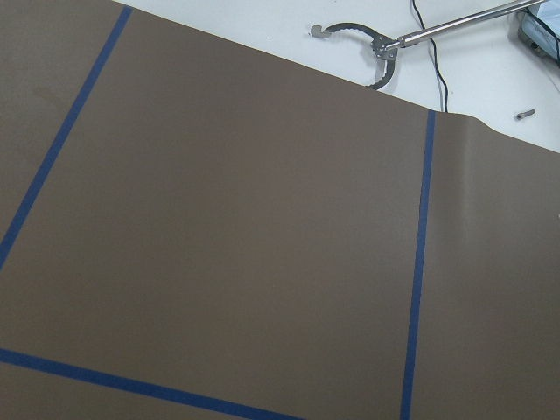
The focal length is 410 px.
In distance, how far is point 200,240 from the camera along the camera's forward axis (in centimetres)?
40.7

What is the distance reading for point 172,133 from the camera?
1.444ft

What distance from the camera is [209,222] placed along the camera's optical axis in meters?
0.41

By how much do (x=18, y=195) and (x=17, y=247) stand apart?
0.05 m

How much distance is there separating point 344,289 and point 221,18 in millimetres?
470

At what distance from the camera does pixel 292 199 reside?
0.45 meters

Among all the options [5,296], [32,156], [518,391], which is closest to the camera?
[5,296]

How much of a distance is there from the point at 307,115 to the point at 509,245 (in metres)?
0.29

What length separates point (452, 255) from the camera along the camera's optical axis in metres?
0.47

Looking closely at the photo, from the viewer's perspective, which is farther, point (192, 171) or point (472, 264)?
point (472, 264)

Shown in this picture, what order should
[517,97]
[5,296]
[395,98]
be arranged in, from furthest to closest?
1. [517,97]
2. [395,98]
3. [5,296]

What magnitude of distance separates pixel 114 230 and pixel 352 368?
0.27 metres

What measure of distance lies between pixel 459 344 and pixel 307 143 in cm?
27.5

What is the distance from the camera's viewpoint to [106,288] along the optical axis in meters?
0.37

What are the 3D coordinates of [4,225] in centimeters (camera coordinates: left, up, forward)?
(25.3, -1.2, 37.2)

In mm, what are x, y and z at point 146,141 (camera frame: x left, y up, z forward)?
(141, 75, 430)

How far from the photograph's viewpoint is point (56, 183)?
0.40 meters

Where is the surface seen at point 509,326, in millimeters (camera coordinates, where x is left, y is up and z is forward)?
(-254, -127, 450)

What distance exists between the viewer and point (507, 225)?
0.50 m

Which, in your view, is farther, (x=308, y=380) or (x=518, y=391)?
(x=518, y=391)

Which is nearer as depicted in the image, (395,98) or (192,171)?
(192,171)

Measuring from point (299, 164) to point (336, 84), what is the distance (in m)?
0.13

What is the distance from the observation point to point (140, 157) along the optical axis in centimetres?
42.3
